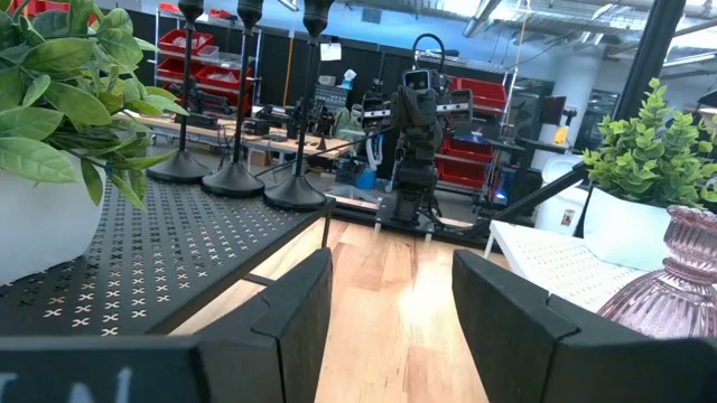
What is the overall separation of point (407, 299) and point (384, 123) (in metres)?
0.30

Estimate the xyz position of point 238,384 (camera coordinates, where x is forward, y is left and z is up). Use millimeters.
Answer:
(44, 15, -22)

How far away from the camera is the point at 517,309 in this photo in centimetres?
6.9

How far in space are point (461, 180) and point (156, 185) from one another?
4822mm

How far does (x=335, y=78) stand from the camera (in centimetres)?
497.8

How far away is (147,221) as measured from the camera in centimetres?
29.0

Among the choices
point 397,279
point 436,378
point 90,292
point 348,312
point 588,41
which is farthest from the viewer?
point 588,41

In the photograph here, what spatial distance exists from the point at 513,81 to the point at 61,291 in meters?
5.03

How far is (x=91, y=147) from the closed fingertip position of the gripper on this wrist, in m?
0.18

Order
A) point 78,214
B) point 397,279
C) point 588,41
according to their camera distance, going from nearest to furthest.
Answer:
point 78,214 → point 397,279 → point 588,41

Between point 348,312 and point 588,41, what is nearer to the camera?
point 348,312

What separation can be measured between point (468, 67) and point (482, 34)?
0.41m

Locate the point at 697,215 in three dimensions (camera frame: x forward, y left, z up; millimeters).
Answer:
(195, -182, -6)

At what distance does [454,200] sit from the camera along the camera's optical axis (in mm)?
4753

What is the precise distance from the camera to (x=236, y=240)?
29.0 cm

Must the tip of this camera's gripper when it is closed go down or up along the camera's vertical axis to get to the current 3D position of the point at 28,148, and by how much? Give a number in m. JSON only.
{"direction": "up", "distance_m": 0.042}

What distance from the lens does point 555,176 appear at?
3921mm

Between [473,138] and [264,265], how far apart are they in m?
4.54

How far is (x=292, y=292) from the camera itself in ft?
0.25

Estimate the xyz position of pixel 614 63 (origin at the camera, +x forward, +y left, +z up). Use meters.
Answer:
(4.309, -3.040, 1.708)

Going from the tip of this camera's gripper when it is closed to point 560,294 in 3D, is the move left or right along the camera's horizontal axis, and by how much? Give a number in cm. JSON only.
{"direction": "right", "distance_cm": 14.9}

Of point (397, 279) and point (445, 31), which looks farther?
point (445, 31)

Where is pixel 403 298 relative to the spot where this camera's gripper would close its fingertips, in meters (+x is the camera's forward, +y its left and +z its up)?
(0.407, -0.050, -0.114)

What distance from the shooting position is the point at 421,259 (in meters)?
0.66

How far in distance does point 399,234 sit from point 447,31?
453.6 cm

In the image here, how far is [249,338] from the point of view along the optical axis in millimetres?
58
